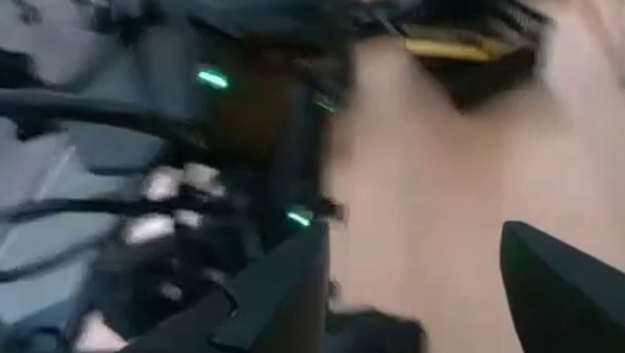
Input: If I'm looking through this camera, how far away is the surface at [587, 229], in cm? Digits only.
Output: 32.2
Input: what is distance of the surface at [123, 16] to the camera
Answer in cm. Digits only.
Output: 21.2
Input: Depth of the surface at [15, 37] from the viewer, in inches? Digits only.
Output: 164.0
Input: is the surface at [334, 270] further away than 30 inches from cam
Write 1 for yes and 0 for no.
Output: 0
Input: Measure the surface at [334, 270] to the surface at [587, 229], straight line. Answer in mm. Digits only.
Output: 180
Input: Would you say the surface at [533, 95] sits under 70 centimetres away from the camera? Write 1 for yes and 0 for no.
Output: 1
